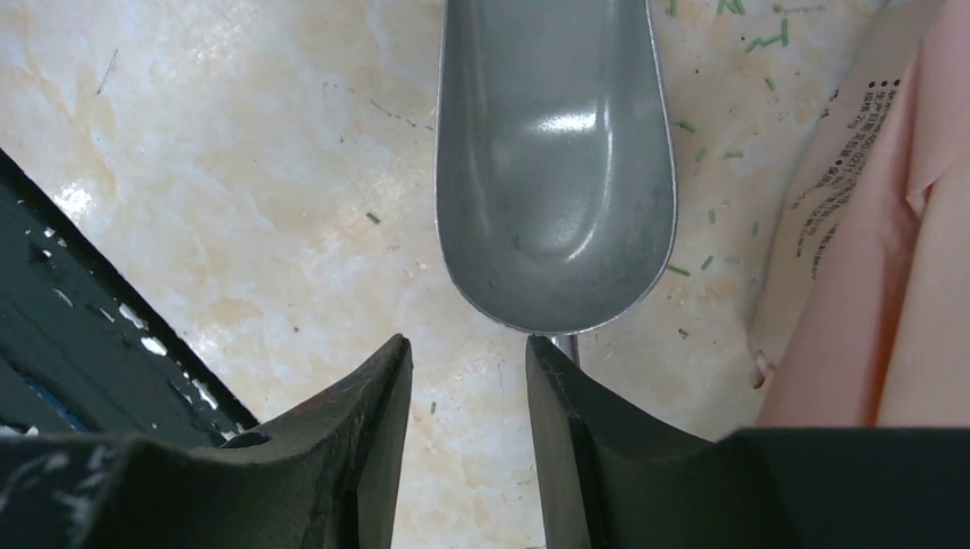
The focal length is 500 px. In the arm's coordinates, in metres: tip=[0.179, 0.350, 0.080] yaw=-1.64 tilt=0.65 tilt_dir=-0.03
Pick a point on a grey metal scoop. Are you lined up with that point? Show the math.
Grey metal scoop: pixel (557, 188)
Going straight down, the gripper lands at: (475, 320)
Error right in the image ≈ 0.031 m
Error up in the image ≈ 0.044 m
Image right, in the arm's axes = (cos(yaw), sin(yaw)) = (cos(-1.64), sin(-1.64)) = (-0.069, -0.998)
Image up, in the arm's axes = (-sin(yaw), cos(yaw)) = (0.998, -0.069)
Move = error right × image right + error up × image up = 0.031 × (-0.069, -0.998) + 0.044 × (0.998, -0.069) = (0.042, -0.034) m
New position = tip + move = (0.179, 0.350) + (0.042, -0.034) = (0.221, 0.316) m
Length of the move = √(0.042² + (-0.034)²) = 0.054 m
Lined up (within 0.02 m)? 0.054 ≥ 0.02, so no
